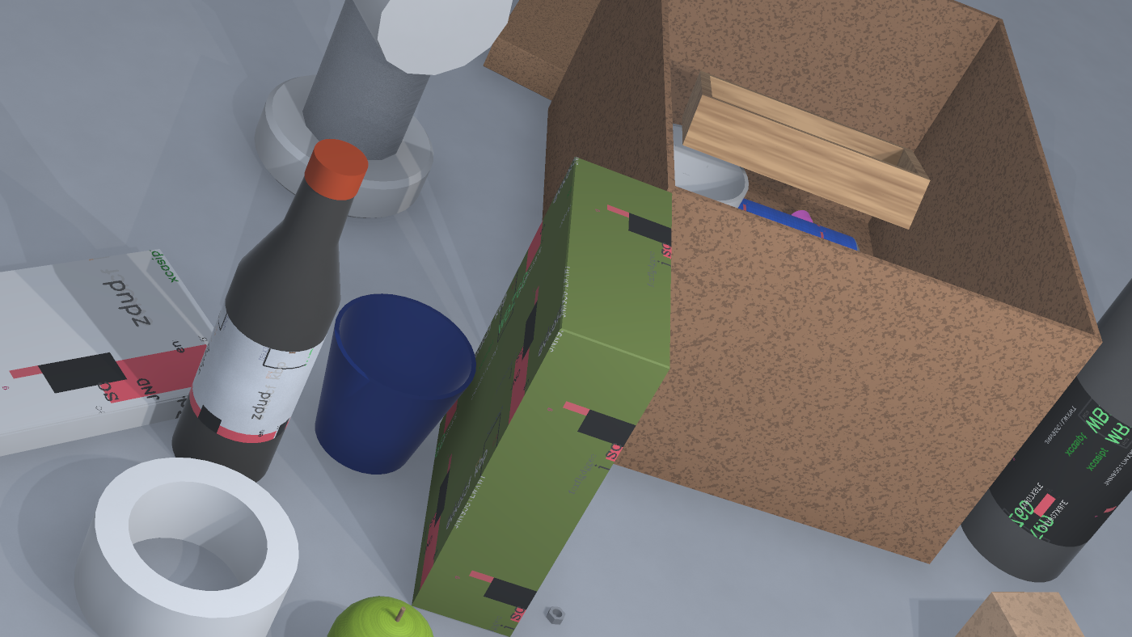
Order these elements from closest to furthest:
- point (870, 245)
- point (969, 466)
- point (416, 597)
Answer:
point (416, 597) → point (969, 466) → point (870, 245)

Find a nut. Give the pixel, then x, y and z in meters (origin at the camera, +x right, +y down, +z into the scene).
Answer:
(557, 613), at (-0.005, 0.178, 1.143)

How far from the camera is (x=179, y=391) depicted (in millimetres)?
1131

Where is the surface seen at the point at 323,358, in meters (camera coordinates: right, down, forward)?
(-0.158, 0.026, 1.231)

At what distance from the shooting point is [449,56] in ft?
4.228

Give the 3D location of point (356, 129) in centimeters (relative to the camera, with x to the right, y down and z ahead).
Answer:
(-14.7, -13.3, 133.0)

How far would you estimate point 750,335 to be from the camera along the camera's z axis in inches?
47.04

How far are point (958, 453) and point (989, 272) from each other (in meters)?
0.173

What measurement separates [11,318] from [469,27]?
36.3cm

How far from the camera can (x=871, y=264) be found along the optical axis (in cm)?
115.8

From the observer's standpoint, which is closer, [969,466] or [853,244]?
[969,466]

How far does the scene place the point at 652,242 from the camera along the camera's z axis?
3.476ft

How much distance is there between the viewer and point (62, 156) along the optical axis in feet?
4.190

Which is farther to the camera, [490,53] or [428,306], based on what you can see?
[490,53]

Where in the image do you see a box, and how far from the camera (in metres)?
(549,398), 0.998 metres

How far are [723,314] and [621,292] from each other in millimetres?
185

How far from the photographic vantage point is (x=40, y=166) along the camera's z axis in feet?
4.136

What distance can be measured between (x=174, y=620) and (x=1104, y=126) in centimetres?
129.9

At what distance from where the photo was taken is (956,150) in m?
1.494
